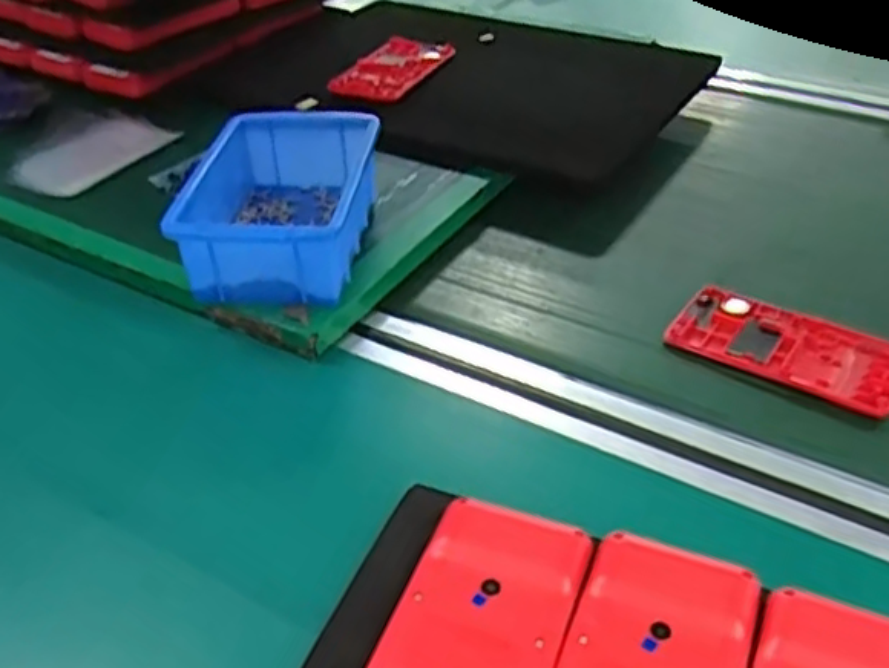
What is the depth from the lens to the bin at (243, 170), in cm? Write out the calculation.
Edge pixels: (164, 212), (371, 212)
Physical size parallel to the image plane: about 12.5 cm
Apparent size = 371 - 164 = 207 px
Focal length: about 900 px
Distance = focal length * physical size / apparent size = 900 * 12.5 / 207 = 54.3 cm
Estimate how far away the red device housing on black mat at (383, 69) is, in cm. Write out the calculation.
Edge pixels: (327, 89), (455, 49)
Physical size parallel to the image plane: about 11.0 cm
Apparent size = sqrt((455 - 327)^2 + (89 - 49)^2) = 134 px
Distance = focal length * physical size / apparent size = 900 * 11.0 / 134 = 73.9 cm
